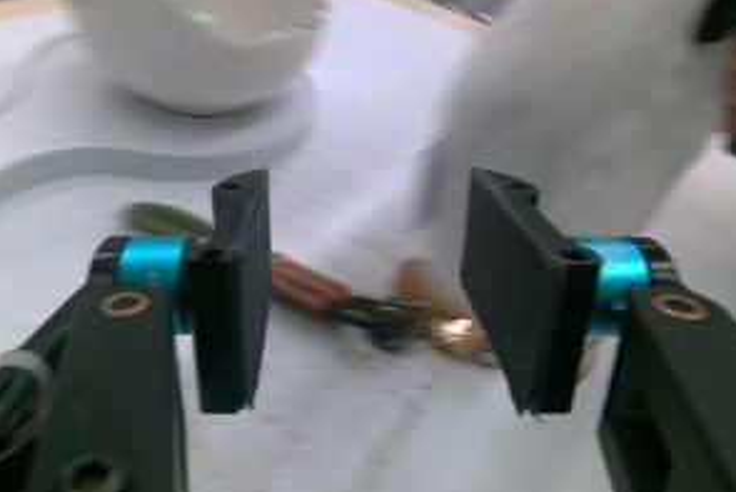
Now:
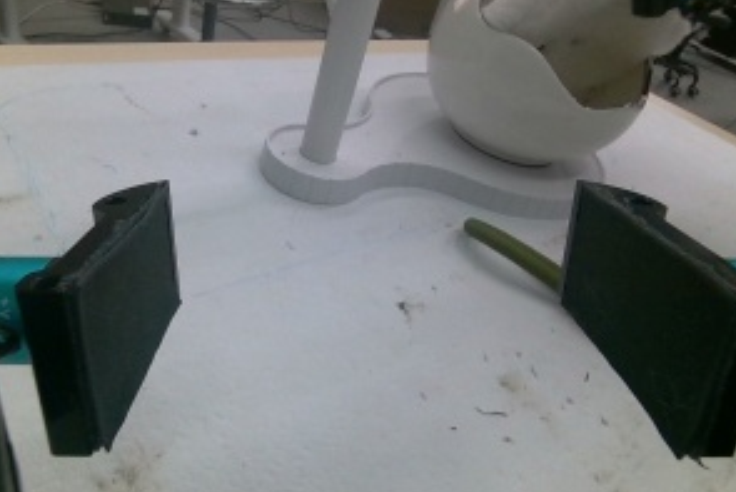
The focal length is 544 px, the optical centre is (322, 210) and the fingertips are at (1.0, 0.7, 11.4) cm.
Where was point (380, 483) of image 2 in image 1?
out of view
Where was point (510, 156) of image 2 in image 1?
[200, 109]
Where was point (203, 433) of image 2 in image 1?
out of view
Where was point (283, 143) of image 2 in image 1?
out of view
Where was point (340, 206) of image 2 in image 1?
out of view
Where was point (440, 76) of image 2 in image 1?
[83, 33]
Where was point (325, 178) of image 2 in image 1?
out of view
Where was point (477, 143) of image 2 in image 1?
[161, 103]
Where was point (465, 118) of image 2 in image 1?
[129, 78]
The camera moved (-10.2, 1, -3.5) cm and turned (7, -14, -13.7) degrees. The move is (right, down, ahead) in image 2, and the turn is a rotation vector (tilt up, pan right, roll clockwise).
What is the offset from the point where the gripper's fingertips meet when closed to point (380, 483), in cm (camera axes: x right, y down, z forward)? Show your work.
In image 1: out of view, so can't triangulate
Depth ≈ 16.8 cm
Right of the camera = (x - centre x) · depth / focal length = (380 - 322) · 16.8 / 544 = 1.8 cm
Down from the camera = (y - centre y) · depth / focal length = (483 - 210) · 16.8 / 544 = 8.4 cm
From the fingertips = (right, down, depth) - fingertips = (1.8, 8.4, 16.8) - (1.0, 0.7, 11.4) = (0.8, 7.7, 5.4) cm
Between the fingers? no
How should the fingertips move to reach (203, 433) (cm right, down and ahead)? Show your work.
In image 1: out of view, so can't triangulate
Depth ≈ 16.8 cm
Right of the camera = (x - centre x) · depth / focal length = (203 - 322) · 16.8 / 544 = -3.7 cm
Down from the camera = (y - centre y) · depth / focal length = (433 - 210) · 16.8 / 544 = 6.9 cm
From the fingertips = (right, down, depth) - fingertips = (-3.7, 6.9, 16.8) - (1.0, 0.7, 11.4) = (-4.7, 6.2, 5.4) cm
Between the fingers? no
